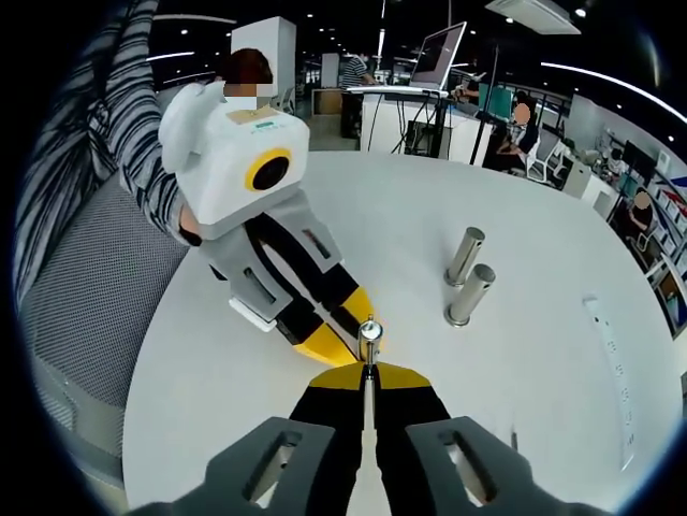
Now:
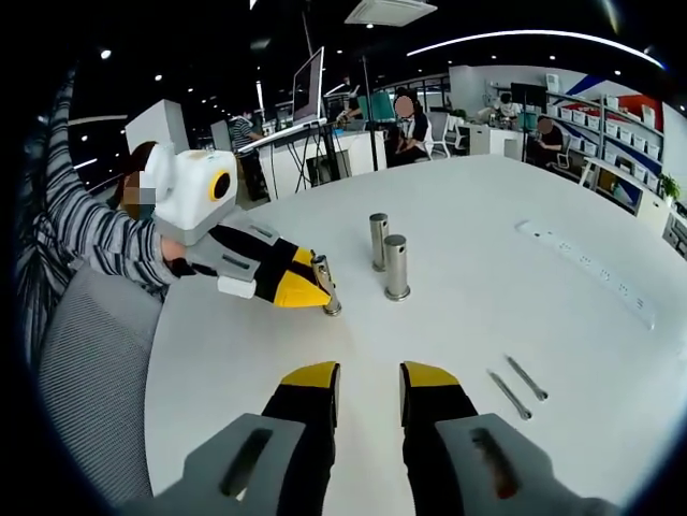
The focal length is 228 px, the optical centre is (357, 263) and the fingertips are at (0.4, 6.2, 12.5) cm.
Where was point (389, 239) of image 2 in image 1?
[479, 268]
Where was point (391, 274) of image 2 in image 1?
[462, 299]
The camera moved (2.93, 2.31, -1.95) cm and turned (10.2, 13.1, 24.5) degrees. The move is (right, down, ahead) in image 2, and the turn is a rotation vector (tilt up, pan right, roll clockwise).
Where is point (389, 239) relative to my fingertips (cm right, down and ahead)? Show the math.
Same point in image 1: (479, 268)
Lens distortion: too large to triangulate
Estimated depth ≈ 19.8 cm
Right of the camera = (x - centre x) * depth / focal length = (389 - 357) * 19.8 / 228 = 2.8 cm
Down from the camera = (y - centre y) * depth / focal length = (239 - 263) * 19.8 / 228 = -2.1 cm
From the fingertips = (right, down, depth) - fingertips = (2.8, -2.1, 19.8) - (0.4, 6.2, 12.5) = (2.4, -8.3, 7.3) cm
Between the fingers? no
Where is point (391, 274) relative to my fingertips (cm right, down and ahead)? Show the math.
Same point in image 1: (462, 299)
Lens distortion: too large to triangulate
Estimated depth ≈ 21.0 cm
Right of the camera = (x - centre x) * depth / focal length = (391 - 357) * 21.0 / 228 = 3.1 cm
Down from the camera = (y - centre y) * depth / focal length = (274 - 263) * 21.0 / 228 = 1.0 cm
From the fingertips = (right, down, depth) - fingertips = (3.1, 1.0, 21.0) - (0.4, 6.2, 12.5) = (2.7, -5.2, 8.5) cm
Between the fingers? no
